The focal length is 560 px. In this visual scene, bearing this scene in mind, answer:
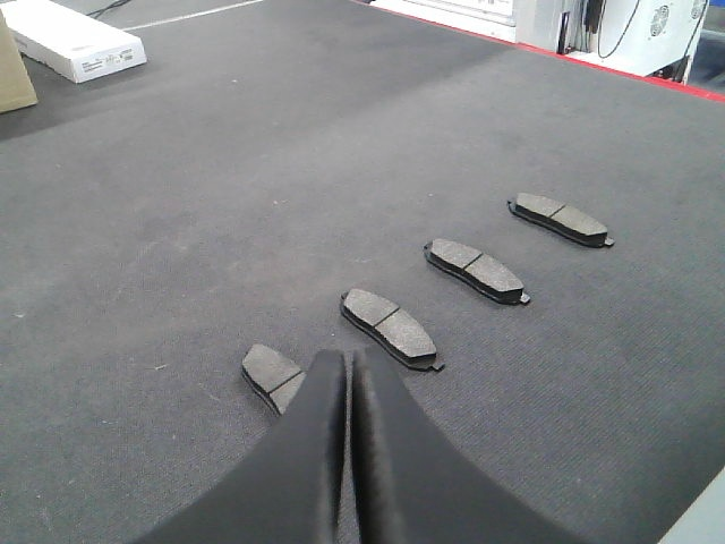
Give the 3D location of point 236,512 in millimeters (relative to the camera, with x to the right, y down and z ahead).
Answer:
(-13, 30, 63)

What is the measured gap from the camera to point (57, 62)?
39.94 inches

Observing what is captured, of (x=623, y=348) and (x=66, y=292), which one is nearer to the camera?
(x=623, y=348)

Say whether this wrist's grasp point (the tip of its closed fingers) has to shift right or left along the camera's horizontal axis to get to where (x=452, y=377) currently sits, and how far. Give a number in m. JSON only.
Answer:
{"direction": "right", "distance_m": 0.080}

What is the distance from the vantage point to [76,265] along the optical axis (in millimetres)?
569

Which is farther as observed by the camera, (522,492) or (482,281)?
(482,281)

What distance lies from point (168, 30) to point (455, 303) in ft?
3.364

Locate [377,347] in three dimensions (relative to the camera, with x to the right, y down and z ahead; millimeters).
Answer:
(24, 82, 460)

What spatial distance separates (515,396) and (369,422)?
1.173ft

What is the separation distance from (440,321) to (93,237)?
1.259 feet

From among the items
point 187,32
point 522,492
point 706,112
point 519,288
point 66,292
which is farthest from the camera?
point 187,32

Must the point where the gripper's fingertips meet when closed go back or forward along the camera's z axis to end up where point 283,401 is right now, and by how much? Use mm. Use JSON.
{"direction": "forward", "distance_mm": 286}

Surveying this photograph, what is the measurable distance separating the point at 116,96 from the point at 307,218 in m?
0.513

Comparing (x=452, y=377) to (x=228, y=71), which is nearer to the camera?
(x=452, y=377)

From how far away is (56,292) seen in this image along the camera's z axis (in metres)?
0.536

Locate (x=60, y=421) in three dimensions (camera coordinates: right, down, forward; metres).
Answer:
(-0.214, 0.128, 0.419)

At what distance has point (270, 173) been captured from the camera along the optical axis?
2.287 ft

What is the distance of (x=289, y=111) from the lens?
2.768ft

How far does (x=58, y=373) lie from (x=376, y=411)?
443 mm

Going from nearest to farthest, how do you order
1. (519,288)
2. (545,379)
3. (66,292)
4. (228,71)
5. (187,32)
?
(545,379) → (519,288) → (66,292) → (228,71) → (187,32)

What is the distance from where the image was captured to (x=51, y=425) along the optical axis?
1.364 ft

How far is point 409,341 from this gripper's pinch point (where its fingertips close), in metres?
0.332

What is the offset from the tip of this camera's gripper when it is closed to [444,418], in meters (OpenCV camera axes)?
(0.069, 0.093, 0.284)

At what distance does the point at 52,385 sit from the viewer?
44.6 cm

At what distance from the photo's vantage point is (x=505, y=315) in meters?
0.481

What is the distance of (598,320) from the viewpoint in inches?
18.55

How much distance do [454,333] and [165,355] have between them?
0.788 ft
